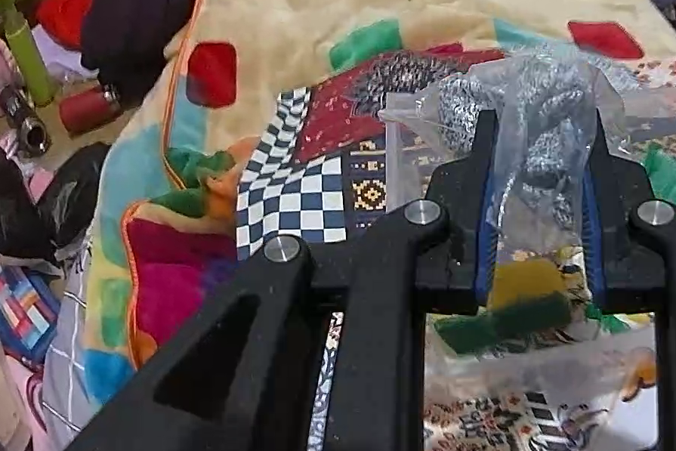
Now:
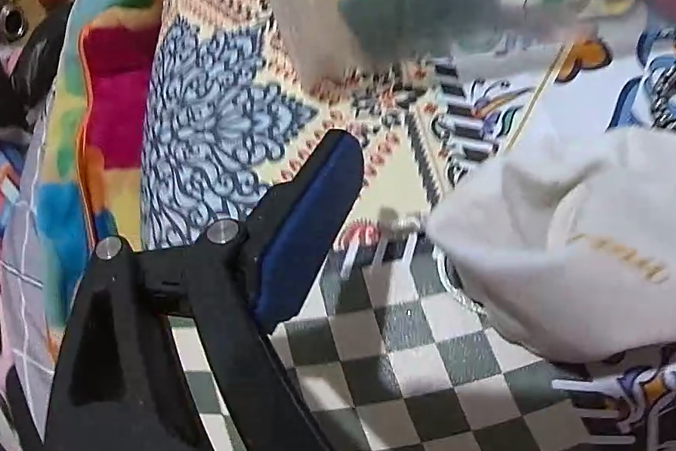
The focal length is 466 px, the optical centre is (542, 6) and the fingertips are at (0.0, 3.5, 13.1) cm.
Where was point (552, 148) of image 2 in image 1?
out of view
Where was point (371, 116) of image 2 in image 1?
[478, 436]
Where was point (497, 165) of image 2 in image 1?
out of view
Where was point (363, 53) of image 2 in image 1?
[464, 383]
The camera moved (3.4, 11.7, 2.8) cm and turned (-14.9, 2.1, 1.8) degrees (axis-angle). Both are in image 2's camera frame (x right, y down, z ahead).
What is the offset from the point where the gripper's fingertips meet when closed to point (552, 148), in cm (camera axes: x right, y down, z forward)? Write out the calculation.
Match in image 1: out of view, so can't triangulate
Depth by eye ≈ 12.7 cm
Right of the camera = (x - centre x) × depth / focal length = (552 - 542) × 12.7 / 466 = 0.3 cm
Down from the camera = (y - centre y) × depth / focal length = (148 - 6) × 12.7 / 466 = 3.9 cm
From the fingertips = (right, down, depth) - fingertips = (0.3, 3.9, 12.7) - (0.0, 3.5, 13.1) = (0.3, 0.4, -0.4) cm
Is that point where the fingertips would close? yes
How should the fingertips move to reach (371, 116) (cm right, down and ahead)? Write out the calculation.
Match in image 1: (478, 436)
Lens distortion: too large to triangulate
Depth by eye ≈ 16.3 cm
Right of the camera ≈ -6.4 cm
Down from the camera ≈ 4.1 cm
From the fingertips = (right, down, depth) - fingertips = (-6.4, 4.1, 16.3) - (0.0, 3.5, 13.1) = (-6.4, 0.6, 3.2) cm
Is that point where the fingertips would close? no
